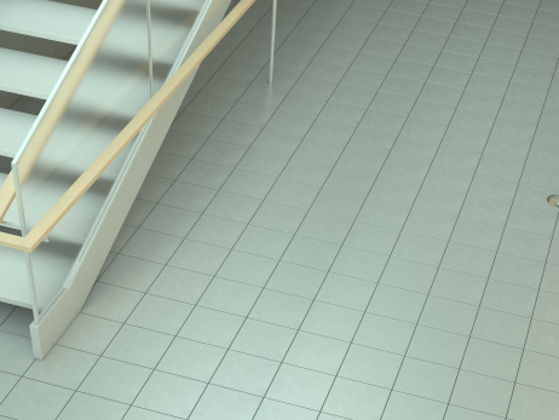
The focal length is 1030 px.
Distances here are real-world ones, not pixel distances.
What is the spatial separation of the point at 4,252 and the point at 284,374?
188 cm

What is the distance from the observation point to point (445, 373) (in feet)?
19.2

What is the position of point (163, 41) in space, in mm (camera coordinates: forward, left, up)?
(6818, 702, 967)

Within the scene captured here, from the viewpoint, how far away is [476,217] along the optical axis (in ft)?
24.0

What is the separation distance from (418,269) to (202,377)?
1749 millimetres

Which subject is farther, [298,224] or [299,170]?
[299,170]

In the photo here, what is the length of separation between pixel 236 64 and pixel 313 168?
67.5 inches

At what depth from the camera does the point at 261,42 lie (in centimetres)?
950

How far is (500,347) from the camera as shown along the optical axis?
608 cm

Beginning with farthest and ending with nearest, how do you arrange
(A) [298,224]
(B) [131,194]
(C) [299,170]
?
1. (C) [299,170]
2. (A) [298,224]
3. (B) [131,194]

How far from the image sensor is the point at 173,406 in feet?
18.0

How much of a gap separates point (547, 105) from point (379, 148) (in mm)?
1634

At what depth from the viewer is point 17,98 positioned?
8.36m

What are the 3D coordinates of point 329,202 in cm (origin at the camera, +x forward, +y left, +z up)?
(736, -34, 3)

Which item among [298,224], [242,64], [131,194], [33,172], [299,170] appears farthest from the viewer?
[242,64]

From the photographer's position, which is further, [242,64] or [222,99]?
[242,64]

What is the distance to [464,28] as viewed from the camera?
10.0m

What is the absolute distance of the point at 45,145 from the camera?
5480 mm

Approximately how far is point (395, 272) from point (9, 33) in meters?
3.44

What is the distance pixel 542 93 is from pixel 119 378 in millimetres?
4840

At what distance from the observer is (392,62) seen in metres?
9.32

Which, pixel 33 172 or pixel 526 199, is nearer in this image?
pixel 33 172

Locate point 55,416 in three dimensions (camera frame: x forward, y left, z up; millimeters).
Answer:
(5359, 1187, -1057)
